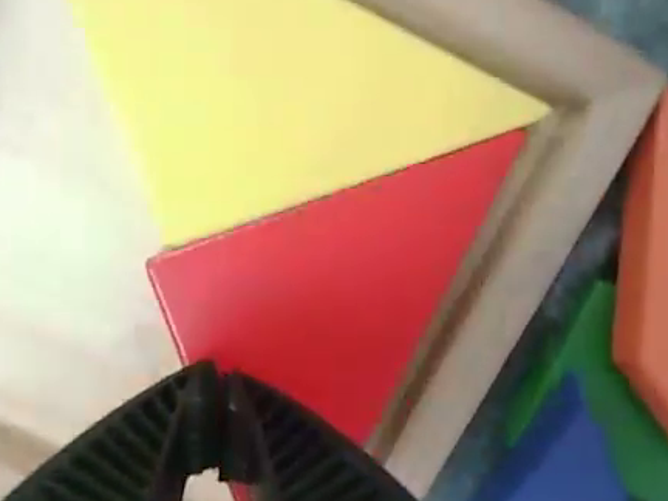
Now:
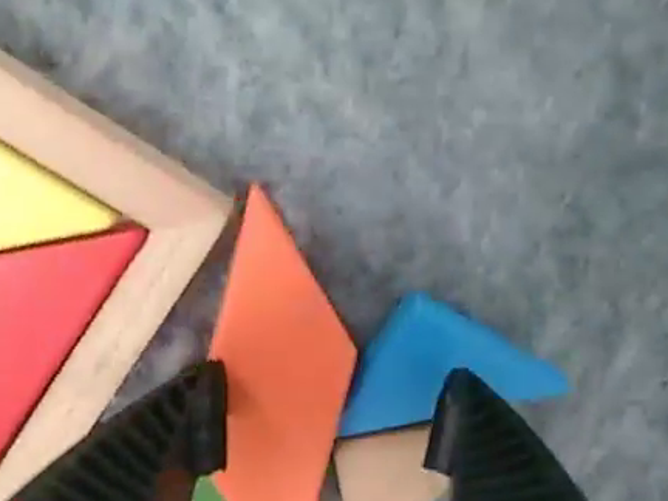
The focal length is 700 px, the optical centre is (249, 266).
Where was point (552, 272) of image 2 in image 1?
out of view
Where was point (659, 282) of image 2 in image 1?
out of view
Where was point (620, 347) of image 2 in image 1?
out of view
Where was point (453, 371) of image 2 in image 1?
out of view
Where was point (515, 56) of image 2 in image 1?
out of view
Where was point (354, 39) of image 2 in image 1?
out of view
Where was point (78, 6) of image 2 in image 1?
out of view
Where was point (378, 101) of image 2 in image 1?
out of view
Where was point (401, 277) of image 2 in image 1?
out of view
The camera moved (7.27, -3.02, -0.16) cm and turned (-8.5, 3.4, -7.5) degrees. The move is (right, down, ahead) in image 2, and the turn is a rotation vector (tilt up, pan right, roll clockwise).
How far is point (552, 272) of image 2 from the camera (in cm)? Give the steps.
Same point in image 1: out of view, so can't triangulate
Estimated depth ≈ 12.8 cm
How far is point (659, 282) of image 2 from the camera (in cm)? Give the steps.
Same point in image 1: out of view, so can't triangulate
Estimated depth ≈ 13.0 cm
